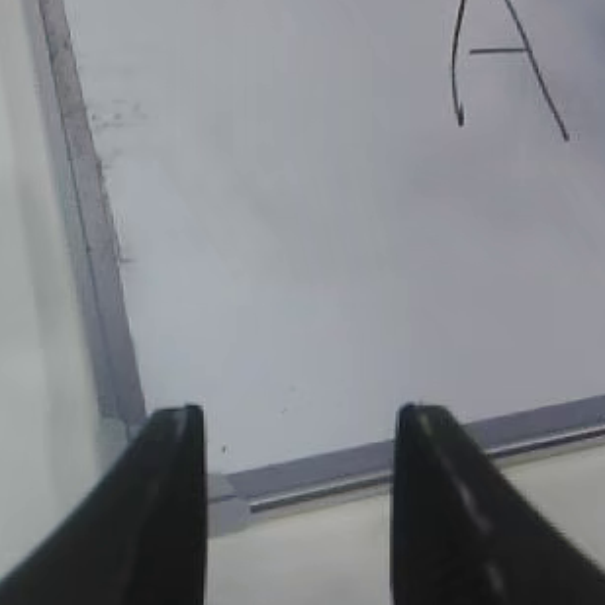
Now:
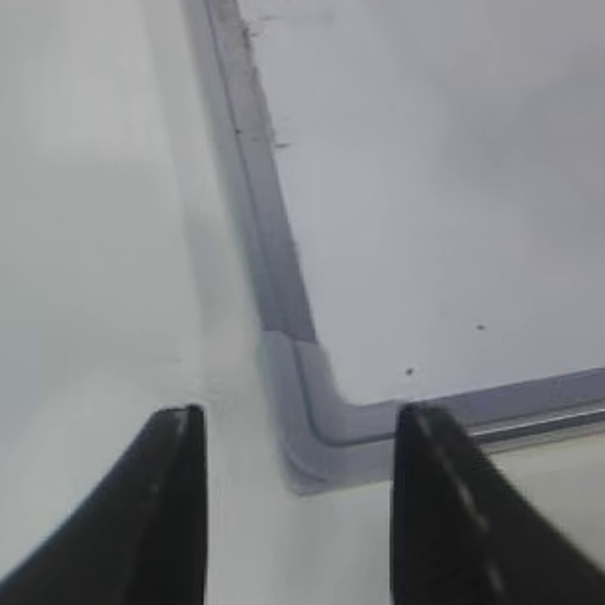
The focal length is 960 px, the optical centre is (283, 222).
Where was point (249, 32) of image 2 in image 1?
[102, 164]
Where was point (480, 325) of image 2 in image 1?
[286, 413]
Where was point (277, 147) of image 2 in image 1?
[122, 262]
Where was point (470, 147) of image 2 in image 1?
[284, 264]
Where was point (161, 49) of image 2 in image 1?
[25, 179]
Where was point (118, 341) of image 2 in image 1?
out of view
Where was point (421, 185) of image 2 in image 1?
[242, 295]
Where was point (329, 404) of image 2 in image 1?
hidden
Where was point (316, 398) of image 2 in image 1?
hidden
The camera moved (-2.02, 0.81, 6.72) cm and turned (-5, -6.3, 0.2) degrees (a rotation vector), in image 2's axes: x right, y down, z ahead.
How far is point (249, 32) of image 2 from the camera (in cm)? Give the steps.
In image 1: (102, 164)
Lens distortion: small
Corrected for the turn = (102, 164) rotated by (5, 6.3, -0.2) degrees = (208, 81)
Disparity in y = 81 - 32 = 49 px
Pixels from centre = 81 - 222 = -141 px
Depth = (focal length * move down - pixels from centre * move ahead) / disparity = (960 * 0.81 - (-141) * 6.72) / 49 = (777.6 - (-947.52)) / 49 = 1725.12 / 49 = 35.2 cm
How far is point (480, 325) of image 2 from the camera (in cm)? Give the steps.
In image 1: (286, 413)
Lens distortion: small
Corrected for the turn = (286, 413) rotated by (5, 6.3, -0.2) degrees = (392, 328)
Disparity in x = 392 - 480 = -88 px
Pixels from centre = 392 - 283 = 109 px
Depth = (focal length * move right - pixels from centre * move ahead) / disparity = (960 * (-2.02) - 109 * 6.72) / (-88) = (-1939.2 - 732.48) / (-88) = -2671.68 / (-88) = 30.4 cm
